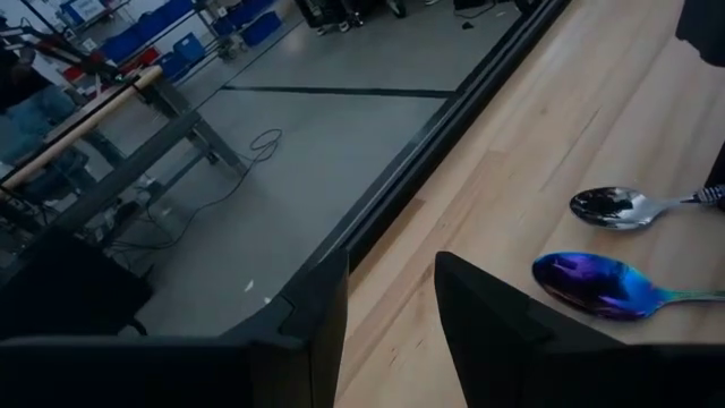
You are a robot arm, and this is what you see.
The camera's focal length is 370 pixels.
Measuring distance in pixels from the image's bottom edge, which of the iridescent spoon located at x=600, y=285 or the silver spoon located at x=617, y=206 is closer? The iridescent spoon.
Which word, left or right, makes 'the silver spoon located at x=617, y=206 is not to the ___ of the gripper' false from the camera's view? Right.
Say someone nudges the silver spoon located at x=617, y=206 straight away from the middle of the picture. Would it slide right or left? Right.
